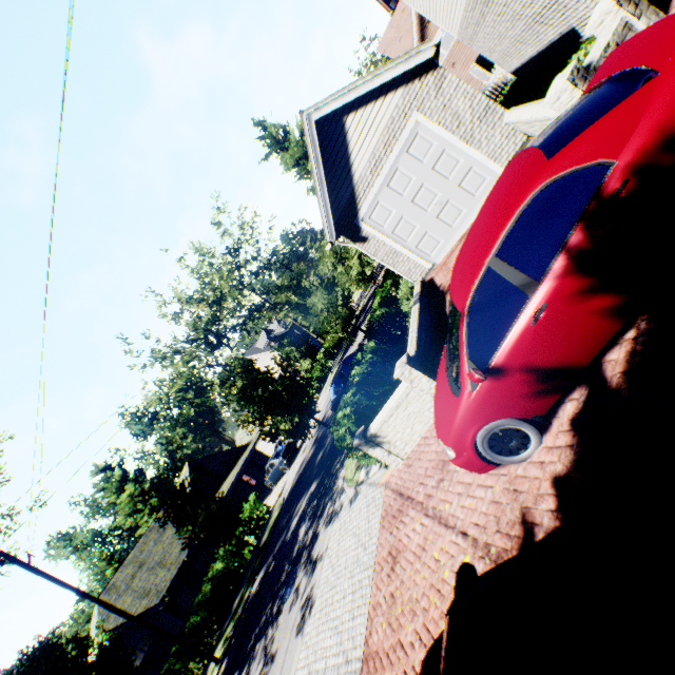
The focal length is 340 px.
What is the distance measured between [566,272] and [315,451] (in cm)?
1912

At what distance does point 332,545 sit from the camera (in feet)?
33.5

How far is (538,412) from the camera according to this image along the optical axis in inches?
148

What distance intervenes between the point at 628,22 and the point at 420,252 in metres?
6.86

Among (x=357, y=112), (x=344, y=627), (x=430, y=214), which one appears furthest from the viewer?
(x=430, y=214)

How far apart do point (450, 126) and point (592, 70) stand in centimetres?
505

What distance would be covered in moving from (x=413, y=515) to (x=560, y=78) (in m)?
7.55

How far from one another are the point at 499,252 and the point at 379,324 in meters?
13.2

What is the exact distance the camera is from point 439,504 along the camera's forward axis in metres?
5.80

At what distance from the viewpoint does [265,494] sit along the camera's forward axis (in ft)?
103

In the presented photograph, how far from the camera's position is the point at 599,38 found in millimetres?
4910

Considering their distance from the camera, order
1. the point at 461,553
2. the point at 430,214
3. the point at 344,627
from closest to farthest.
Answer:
the point at 461,553
the point at 344,627
the point at 430,214

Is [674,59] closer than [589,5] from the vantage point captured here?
Yes

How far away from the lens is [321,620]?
8273 mm

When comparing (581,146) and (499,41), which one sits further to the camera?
(499,41)

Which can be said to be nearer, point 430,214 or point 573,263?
point 573,263

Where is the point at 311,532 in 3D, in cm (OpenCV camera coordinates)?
(-98, 738, 1280)

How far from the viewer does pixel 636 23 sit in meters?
4.78

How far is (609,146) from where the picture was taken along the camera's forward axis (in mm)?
2658

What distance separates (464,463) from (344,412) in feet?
19.6

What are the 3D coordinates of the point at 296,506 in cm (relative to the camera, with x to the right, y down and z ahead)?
(-208, 867, 1728)

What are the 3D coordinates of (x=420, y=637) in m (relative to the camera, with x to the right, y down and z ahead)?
(1.16, 4.21, 4.73)

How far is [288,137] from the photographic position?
24.0m
